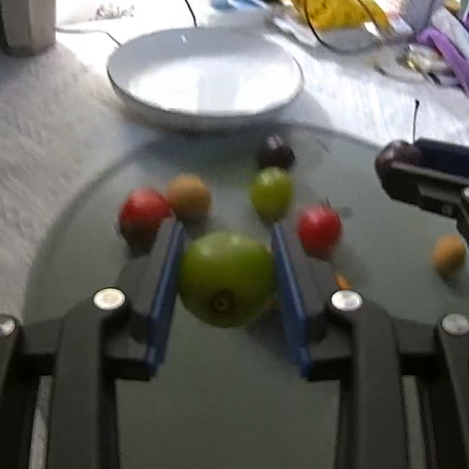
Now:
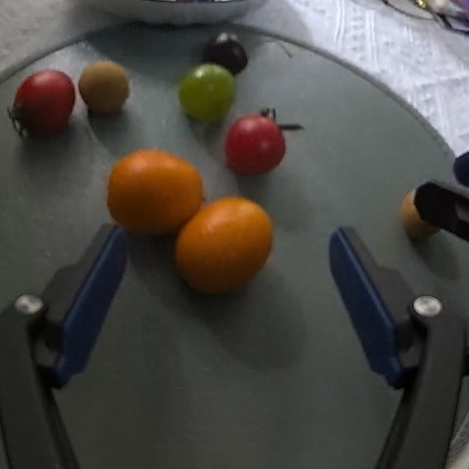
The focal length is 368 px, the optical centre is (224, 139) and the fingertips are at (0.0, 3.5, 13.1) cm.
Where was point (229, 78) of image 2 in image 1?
[286, 178]
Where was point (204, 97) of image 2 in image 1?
[273, 198]
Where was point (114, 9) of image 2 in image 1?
[169, 122]
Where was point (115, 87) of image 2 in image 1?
[199, 199]
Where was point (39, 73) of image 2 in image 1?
[134, 193]
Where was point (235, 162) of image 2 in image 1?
[308, 248]
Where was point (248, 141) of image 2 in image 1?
[319, 231]
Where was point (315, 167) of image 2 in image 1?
[363, 237]
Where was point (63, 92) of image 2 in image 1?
[161, 209]
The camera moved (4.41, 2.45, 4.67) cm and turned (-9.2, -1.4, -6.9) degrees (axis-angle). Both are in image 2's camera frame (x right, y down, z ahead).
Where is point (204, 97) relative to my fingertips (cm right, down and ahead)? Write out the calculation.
Match in image 1: (273, 198)
Lens distortion: small
Without the rotation = (273, 198) rotated by (9.2, 1.4, 6.9) degrees = (278, 145)
Parallax in x = 278 − 204 = 74 px
Pixels from centre = 278 − 224 = 54 px
Depth = (focal length × move right − pixels from centre × move ahead) ÷ parallax = (368 × 4.41 − 54 × 4.67) ÷ 74 = (1622.88 − 252.18) ÷ 74 = 1370.7 ÷ 74 = 18.5 cm
Right of the camera = (x − centre x) × depth ÷ focal length = (204 − 224) × 18.5 ÷ 368 = -1.0 cm
Down from the camera = (y − centre y) × depth ÷ focal length = (97 − 139) × 18.5 ÷ 368 = -2.1 cm
From the fingertips = (right, down, depth) − fingertips = (-1.0, -2.1, 18.5) − (0.0, 3.5, 13.1) = (-1.0, -5.6, 5.4) cm
Between the fingers? no
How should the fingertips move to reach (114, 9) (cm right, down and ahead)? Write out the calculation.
Match in image 1: (169, 122)
Lens distortion: too large to triangulate
Depth by eye ≈ 22.0 cm
Right of the camera ≈ -7.1 cm
Down from the camera ≈ -8.4 cm
From the fingertips = (right, down, depth) − fingertips = (-7.1, -8.4, 22.0) − (0.0, 3.5, 13.1) = (-7.1, -11.9, 8.9) cm
Between the fingers? no
